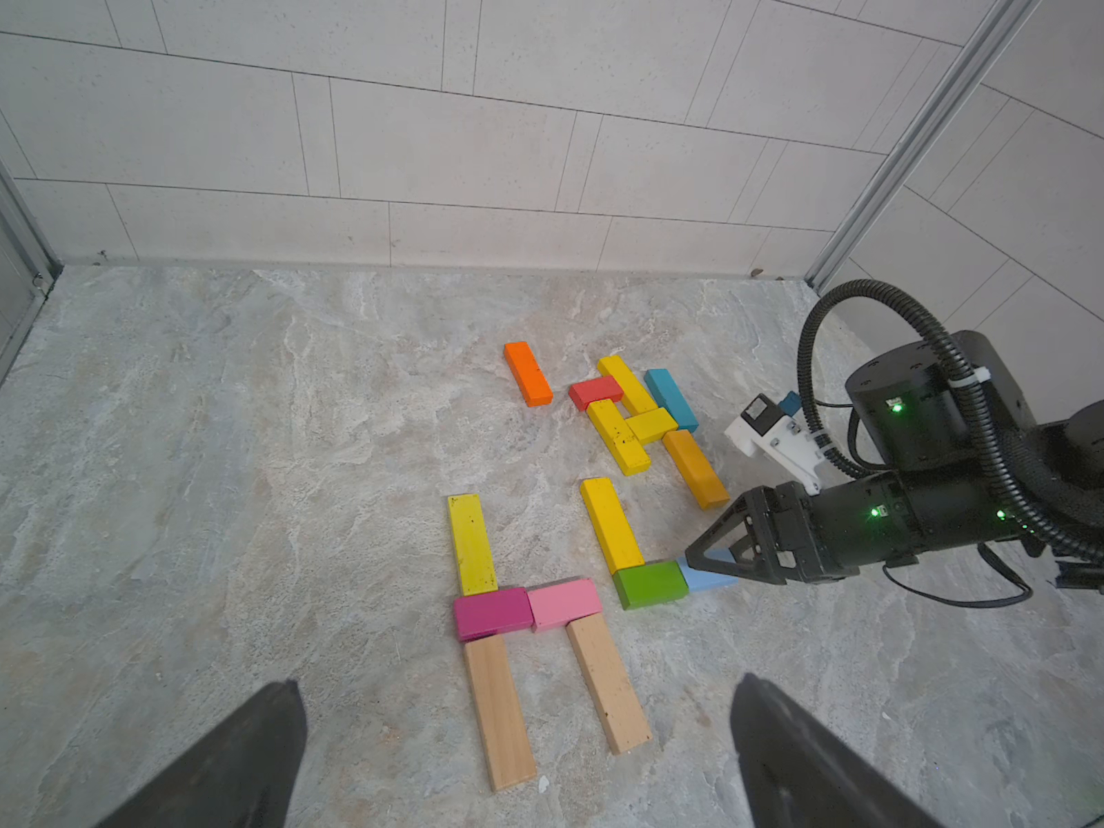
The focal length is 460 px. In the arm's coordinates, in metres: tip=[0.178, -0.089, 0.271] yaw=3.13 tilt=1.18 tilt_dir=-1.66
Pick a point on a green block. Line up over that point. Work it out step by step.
Green block: at (647, 584)
Where the gripper would land: (440, 804)
Gap right in the picture: about 0.159 m
Gap up in the picture: about 0.142 m
Picture right, in the arm's axes = (cos(yaw), sin(yaw)) = (cos(3.13), sin(3.13)) = (-1.000, 0.012)
Picture up, in the arm's axes = (-sin(yaw), cos(yaw)) = (-0.012, -1.000)
Move = gap right * picture right + gap up * picture up = 0.159 * (-1.000, 0.012) + 0.142 * (-0.012, -1.000) = (-0.161, -0.140) m
New position = tip + move = (0.178, -0.089) + (-0.161, -0.140) = (0.017, -0.229) m
Distance to move = sqrt((-0.161)^2 + (-0.140)^2) = 0.213 m
Lined up already (within 0.02 m)? 0.213 >= 0.02, so no
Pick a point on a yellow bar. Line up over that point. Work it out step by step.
Yellow bar: at (464, 504)
Where the gripper would land: (440, 804)
Gap right in the picture: about -0.002 m
Gap up in the picture: about 0.198 m
Picture right, in the arm's axes = (cos(yaw), sin(yaw)) = (cos(3.13), sin(3.13)) = (-1.000, 0.012)
Picture up, in the arm's axes = (-sin(yaw), cos(yaw)) = (-0.012, -1.000)
Move = gap right * picture right + gap up * picture up = -0.002 * (-1.000, 0.012) + 0.198 * (-0.012, -1.000) = (0.000, -0.198) m
New position = tip + move = (0.178, -0.089) + (0.000, -0.198) = (0.178, -0.287) m
Distance to move = sqrt(0.000^2 + (-0.198)^2) = 0.198 m
Lined up already (within 0.02 m)? 0.198 >= 0.02, so no
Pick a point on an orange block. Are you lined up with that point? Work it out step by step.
Orange block: at (533, 383)
Where the gripper would land: (440, 804)
Gap right in the picture: about 0.062 m
Gap up in the picture: about 0.353 m
Picture right, in the arm's axes = (cos(yaw), sin(yaw)) = (cos(3.13), sin(3.13)) = (-1.000, 0.012)
Picture up, in the arm's axes = (-sin(yaw), cos(yaw)) = (-0.012, -1.000)
Move = gap right * picture right + gap up * picture up = 0.062 * (-1.000, 0.012) + 0.353 * (-0.012, -1.000) = (-0.066, -0.352) m
New position = tip + move = (0.178, -0.089) + (-0.066, -0.352) = (0.112, -0.441) m
Distance to move = sqrt((-0.066)^2 + (-0.352)^2) = 0.358 m
Lined up (within 0.02 m)? 0.358 >= 0.02, so no
